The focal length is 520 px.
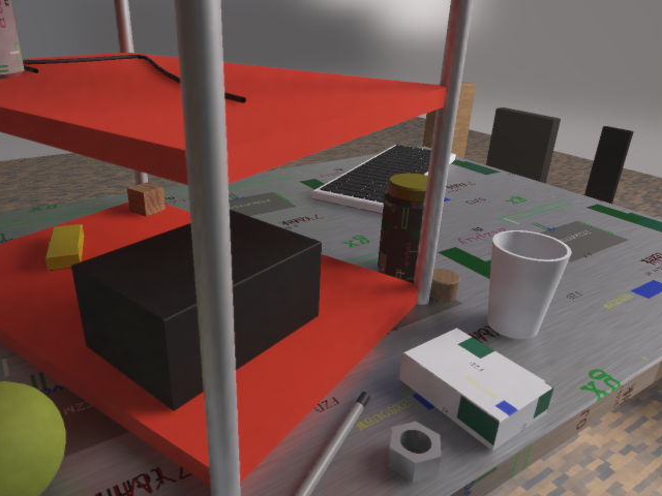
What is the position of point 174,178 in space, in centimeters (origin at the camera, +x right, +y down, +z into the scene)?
(-7.4, -3.3, 24.0)

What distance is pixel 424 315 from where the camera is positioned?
0.52 m

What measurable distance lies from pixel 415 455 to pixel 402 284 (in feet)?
0.74

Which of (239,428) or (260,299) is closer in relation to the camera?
(239,428)

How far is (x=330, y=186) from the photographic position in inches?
32.20

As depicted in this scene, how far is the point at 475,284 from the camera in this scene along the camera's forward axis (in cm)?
58.0

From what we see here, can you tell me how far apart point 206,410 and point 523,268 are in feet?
0.98

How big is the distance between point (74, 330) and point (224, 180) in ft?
0.95

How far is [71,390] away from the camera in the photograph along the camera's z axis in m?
0.39

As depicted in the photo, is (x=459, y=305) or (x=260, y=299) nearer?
(x=260, y=299)

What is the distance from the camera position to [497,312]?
488 millimetres

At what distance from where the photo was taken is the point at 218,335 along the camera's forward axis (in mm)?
253

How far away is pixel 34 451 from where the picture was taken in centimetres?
27.5

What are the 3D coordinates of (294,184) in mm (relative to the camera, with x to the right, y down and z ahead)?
(-62, -108, 871)

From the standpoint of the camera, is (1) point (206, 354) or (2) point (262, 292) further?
(2) point (262, 292)

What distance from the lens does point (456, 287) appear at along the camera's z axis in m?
0.54

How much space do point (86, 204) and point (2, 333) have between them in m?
0.36

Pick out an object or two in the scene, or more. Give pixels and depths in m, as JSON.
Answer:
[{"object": "jar", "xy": [401, 225], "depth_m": 0.545}, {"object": "cup", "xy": [523, 280], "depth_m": 0.456}, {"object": "cylinder", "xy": [444, 285], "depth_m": 0.532}, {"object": "nut", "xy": [416, 441], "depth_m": 0.356}]
